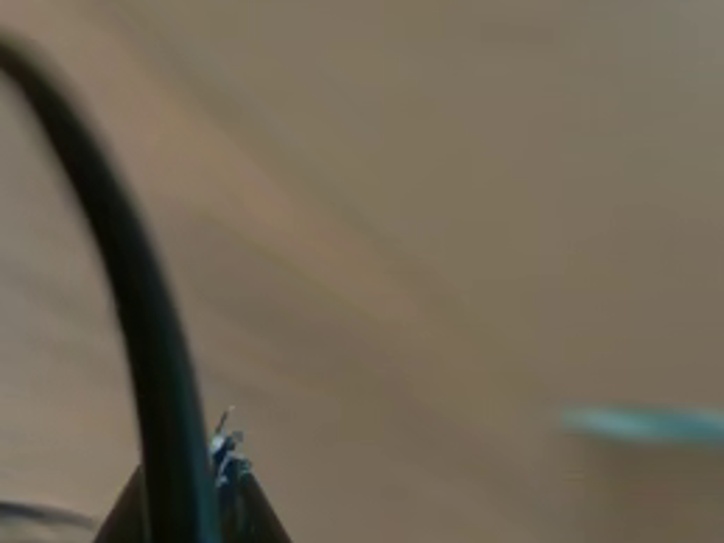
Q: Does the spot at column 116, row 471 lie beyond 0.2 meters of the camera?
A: Yes
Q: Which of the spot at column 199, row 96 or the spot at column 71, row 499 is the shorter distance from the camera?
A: The spot at column 71, row 499
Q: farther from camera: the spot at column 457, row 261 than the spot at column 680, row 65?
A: Yes
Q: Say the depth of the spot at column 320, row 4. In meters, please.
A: 0.474 meters
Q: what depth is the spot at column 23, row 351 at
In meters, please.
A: 0.411 meters
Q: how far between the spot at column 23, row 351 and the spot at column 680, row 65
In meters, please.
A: 0.370 meters
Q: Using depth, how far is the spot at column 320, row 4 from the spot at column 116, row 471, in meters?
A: 0.265 meters
